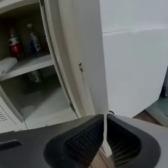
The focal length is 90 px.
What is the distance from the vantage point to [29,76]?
26.40 inches

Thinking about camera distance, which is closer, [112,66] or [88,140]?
[88,140]

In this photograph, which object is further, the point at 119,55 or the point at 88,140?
the point at 119,55

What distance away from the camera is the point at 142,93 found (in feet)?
1.379

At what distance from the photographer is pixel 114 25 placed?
233mm

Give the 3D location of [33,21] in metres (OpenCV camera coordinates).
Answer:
(-0.322, -0.349, 0.471)

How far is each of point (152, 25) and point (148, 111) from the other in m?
0.593

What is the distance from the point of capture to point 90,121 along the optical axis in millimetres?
98

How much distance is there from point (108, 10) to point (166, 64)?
1.449ft

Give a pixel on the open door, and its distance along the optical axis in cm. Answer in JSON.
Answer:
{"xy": [127, 15], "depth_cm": 22.3}

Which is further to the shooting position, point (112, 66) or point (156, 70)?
point (156, 70)

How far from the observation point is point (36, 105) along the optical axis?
472mm

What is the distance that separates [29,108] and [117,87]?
43.6 centimetres

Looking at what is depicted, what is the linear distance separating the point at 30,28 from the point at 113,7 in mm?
510

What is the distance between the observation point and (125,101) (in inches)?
15.84

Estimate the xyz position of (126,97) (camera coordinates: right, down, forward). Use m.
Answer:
(0.185, 0.062, 0.385)

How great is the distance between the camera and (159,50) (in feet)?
0.998

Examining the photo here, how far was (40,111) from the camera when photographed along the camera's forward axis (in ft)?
1.423
